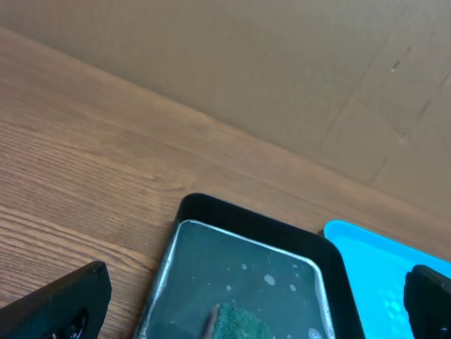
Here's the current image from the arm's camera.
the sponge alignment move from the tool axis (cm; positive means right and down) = [-1.7, 13.6]
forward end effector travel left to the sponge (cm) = 8.7
